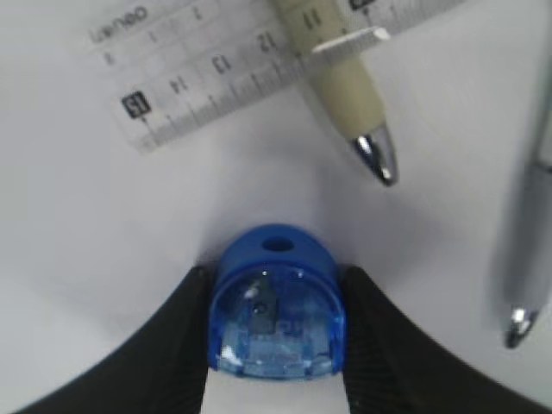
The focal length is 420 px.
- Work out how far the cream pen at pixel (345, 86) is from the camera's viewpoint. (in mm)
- 91 mm
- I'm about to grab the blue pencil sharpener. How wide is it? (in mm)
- 31 mm
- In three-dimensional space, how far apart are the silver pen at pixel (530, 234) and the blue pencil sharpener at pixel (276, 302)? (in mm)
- 67 mm
